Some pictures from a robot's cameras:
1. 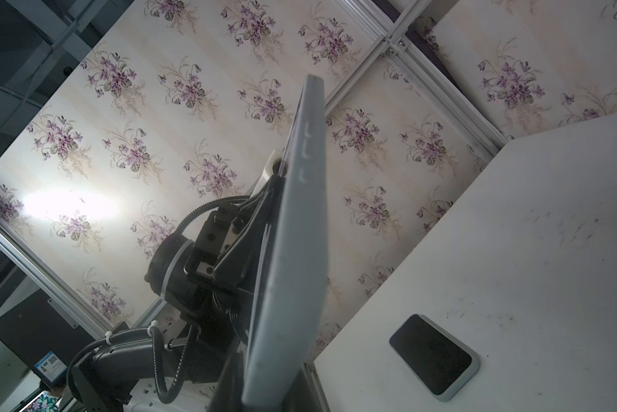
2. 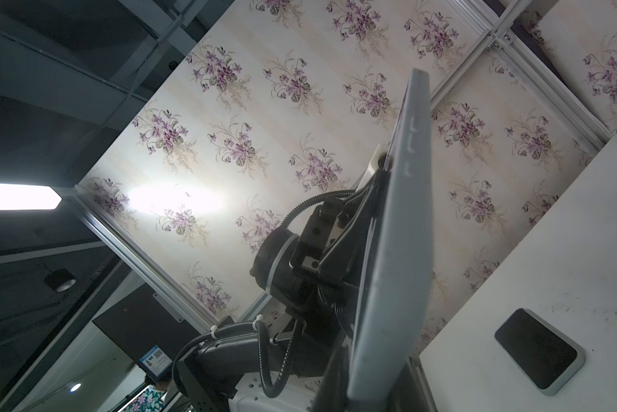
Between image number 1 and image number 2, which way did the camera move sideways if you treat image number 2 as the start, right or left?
right
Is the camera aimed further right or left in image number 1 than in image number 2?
right
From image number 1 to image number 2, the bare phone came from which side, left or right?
left
